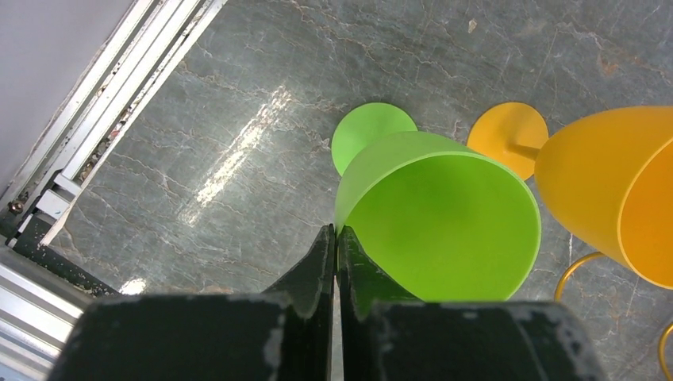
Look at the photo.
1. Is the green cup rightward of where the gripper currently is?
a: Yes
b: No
a
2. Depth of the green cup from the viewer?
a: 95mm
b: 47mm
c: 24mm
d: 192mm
d
